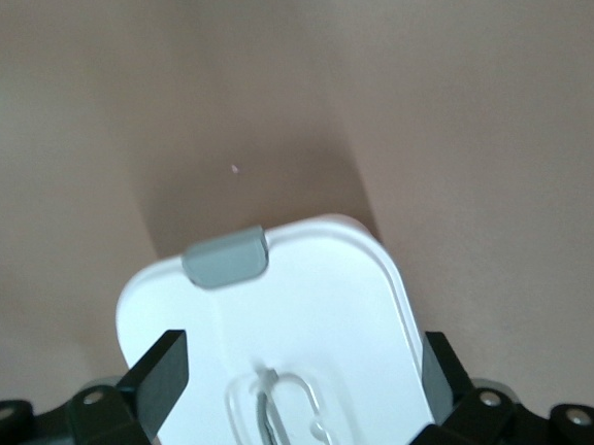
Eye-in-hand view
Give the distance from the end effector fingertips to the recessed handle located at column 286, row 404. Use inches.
7.3 in
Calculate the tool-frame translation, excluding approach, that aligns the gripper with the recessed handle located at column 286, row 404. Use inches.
1.0 in left, 4.5 in down
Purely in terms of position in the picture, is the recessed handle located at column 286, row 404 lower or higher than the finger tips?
lower
